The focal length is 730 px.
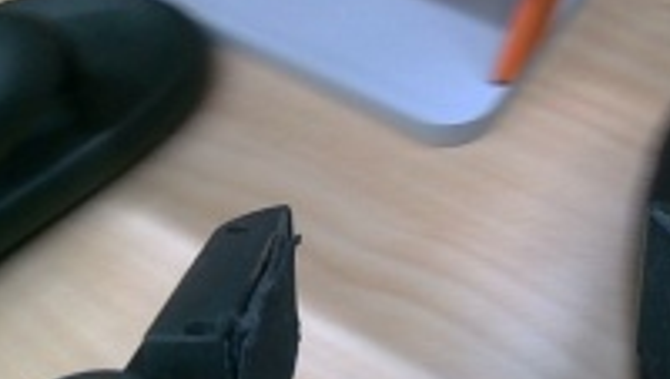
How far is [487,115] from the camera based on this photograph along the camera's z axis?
0.910 feet

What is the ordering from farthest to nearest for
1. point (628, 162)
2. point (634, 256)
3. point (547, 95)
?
1. point (547, 95)
2. point (628, 162)
3. point (634, 256)

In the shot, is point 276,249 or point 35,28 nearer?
point 276,249

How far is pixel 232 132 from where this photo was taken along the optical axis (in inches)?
11.69

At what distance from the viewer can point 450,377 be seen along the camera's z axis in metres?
0.228

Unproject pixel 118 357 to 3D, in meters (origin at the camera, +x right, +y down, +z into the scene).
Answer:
(-0.071, 0.056, 0.246)

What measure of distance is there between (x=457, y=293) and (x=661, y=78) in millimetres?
131

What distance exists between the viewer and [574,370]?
225 millimetres

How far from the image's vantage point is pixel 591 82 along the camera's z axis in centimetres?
29.2

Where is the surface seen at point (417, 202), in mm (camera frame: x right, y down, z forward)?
(31, 5, 268)

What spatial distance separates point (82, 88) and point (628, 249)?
213 mm

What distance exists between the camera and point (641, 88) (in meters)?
0.288

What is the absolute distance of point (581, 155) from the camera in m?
0.272

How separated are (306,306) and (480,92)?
0.353 ft

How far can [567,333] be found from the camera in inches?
9.14

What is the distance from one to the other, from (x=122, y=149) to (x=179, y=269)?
5.2cm

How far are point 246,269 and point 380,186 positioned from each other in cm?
19.1

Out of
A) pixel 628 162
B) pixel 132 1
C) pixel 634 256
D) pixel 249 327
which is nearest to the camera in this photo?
pixel 249 327

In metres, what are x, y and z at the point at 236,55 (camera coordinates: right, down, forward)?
(-0.042, -0.058, 0.322)

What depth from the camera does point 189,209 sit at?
0.911 feet

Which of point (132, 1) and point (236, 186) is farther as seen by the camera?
point (132, 1)

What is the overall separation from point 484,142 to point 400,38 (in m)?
0.059

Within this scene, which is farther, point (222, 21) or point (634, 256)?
point (222, 21)
